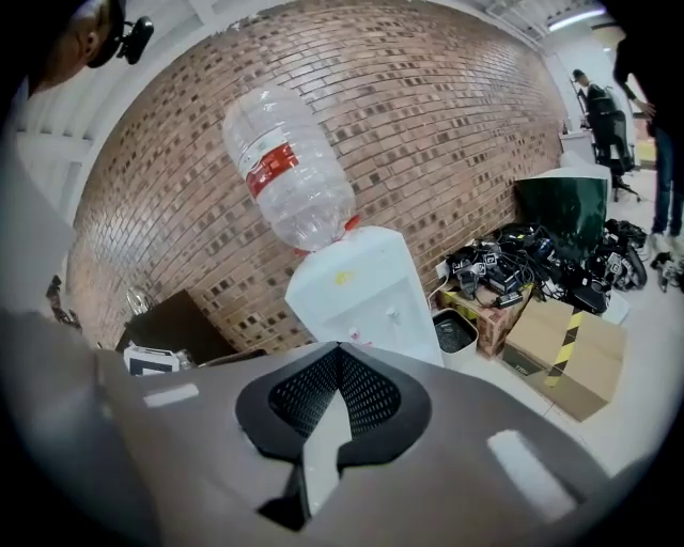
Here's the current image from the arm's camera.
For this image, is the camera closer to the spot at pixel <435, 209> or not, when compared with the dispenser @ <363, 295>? No.
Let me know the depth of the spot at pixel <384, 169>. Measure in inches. 25.6 in or so.
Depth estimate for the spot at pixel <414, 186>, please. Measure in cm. Close to 68.8 cm.
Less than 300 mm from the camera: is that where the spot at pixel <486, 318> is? No.
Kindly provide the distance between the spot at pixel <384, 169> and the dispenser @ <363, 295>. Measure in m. 0.609 m or so.
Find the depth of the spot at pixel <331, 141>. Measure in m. That's 0.586 m.
